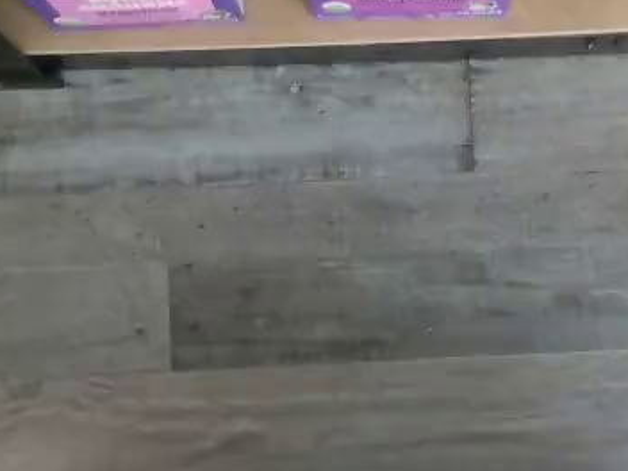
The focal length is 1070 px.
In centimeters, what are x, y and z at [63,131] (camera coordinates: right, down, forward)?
(-19.7, -8.1, 86.1)

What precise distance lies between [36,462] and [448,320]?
0.332 m

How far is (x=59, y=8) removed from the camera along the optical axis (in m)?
0.738

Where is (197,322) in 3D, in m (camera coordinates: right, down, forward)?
(-0.090, 0.066, 0.825)

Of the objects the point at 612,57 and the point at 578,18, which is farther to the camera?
the point at 612,57

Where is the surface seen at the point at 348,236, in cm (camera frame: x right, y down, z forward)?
(2.7, 0.1, 82.6)

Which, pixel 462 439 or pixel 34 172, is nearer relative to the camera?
pixel 462 439

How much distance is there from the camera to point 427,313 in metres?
0.812

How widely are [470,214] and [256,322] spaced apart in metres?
0.183

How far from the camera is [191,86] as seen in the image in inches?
33.80

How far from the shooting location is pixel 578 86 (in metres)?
0.832

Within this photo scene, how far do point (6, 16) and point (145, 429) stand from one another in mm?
319

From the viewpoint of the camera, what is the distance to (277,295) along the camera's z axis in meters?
0.824

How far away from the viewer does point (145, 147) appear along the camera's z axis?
0.853 meters

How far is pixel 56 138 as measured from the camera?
2.823 ft

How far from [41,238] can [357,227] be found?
0.246 m

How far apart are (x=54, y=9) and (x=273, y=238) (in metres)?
0.227

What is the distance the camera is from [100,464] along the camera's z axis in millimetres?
815

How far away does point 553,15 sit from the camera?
0.773m

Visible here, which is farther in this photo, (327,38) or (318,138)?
(318,138)

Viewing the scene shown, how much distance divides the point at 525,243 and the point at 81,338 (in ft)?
1.143
